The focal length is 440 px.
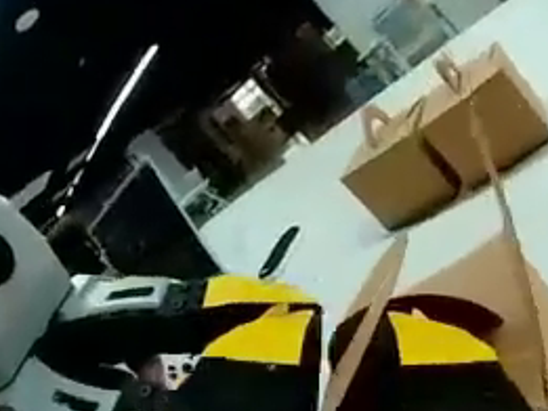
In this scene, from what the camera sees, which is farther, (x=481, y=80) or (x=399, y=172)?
(x=399, y=172)

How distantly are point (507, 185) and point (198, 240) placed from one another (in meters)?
0.509

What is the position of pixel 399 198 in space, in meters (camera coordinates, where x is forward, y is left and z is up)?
(0.441, -0.128, 0.006)

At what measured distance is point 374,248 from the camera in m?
0.471

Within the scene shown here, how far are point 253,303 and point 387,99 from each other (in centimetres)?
98.0

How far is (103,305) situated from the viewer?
0.653ft

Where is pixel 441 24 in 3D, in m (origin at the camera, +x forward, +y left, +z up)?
(2.951, -1.252, 1.344)

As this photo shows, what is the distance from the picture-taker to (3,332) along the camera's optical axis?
16.0cm

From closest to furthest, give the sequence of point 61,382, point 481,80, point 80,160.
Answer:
1. point 61,382
2. point 481,80
3. point 80,160

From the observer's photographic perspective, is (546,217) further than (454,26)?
No

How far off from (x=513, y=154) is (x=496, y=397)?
337mm

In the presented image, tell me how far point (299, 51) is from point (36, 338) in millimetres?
5452

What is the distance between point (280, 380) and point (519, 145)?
350 millimetres

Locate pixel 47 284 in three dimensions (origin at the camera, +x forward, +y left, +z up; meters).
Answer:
(0.194, 0.110, -0.043)

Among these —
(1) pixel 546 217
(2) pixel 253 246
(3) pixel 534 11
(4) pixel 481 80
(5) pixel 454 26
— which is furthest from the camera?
(5) pixel 454 26

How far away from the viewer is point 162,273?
842mm

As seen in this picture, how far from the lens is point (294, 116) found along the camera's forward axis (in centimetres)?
549.2

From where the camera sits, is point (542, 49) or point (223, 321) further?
point (542, 49)

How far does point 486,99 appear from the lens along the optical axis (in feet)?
1.114

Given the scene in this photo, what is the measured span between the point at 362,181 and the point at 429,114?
101mm

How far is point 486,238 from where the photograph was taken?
1.058 feet

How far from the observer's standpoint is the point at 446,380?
87mm

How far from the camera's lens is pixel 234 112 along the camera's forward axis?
551.6 centimetres
